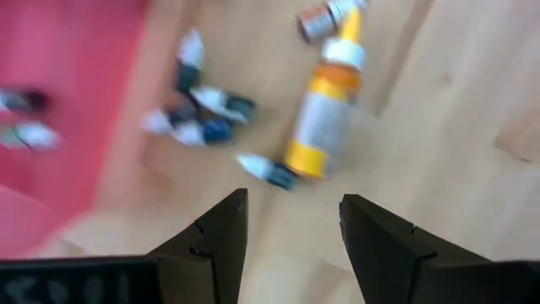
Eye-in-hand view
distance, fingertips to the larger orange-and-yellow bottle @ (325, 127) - 0.087 meters.
